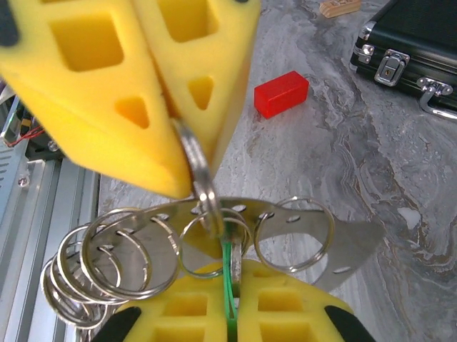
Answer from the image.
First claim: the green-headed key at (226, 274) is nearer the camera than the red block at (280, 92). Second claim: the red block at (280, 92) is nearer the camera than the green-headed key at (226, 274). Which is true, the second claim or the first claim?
the first claim

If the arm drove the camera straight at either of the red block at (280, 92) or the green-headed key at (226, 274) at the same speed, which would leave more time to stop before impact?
the red block

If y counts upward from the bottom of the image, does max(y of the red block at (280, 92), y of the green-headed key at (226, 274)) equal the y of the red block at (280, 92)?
yes

